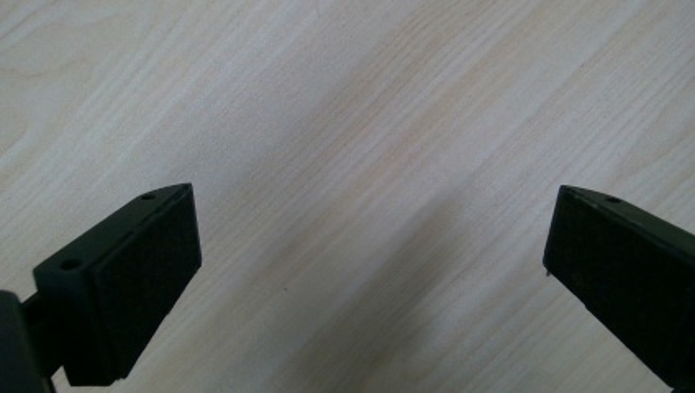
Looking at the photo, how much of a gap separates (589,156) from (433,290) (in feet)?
0.249

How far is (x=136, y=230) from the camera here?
0.067 meters

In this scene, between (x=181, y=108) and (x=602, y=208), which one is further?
(x=181, y=108)

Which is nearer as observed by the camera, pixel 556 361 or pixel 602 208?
pixel 602 208

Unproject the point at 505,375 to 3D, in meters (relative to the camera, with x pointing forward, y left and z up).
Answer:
(0.126, -0.057, -0.064)

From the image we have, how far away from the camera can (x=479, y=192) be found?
12.9 cm

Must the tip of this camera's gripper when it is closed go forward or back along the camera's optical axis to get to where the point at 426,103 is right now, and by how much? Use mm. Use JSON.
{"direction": "forward", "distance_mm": 18}

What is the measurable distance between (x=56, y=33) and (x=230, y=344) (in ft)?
0.421

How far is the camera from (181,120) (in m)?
0.127

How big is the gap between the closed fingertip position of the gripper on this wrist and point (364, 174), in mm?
20

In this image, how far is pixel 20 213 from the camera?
12.5 cm

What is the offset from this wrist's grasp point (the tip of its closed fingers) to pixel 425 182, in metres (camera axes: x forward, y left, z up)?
(0.017, -0.018, 0.007)

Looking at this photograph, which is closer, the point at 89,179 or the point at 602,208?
the point at 602,208

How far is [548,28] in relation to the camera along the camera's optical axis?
0.132m

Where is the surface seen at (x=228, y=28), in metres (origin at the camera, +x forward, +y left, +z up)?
(0.129, 0.043, 0.061)

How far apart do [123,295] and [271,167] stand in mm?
72

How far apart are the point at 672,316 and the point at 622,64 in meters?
0.109

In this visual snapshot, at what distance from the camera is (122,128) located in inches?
5.00

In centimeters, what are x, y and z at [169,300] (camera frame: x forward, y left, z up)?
(7.8, 3.9, -2.3)

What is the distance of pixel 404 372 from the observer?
4.95 inches

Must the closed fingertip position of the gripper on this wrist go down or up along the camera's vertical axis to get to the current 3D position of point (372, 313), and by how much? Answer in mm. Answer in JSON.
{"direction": "down", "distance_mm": 40}

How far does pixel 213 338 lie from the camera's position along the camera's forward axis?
0.409ft

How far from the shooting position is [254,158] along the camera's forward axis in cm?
12.8

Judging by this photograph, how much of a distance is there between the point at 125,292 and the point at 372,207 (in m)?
0.082
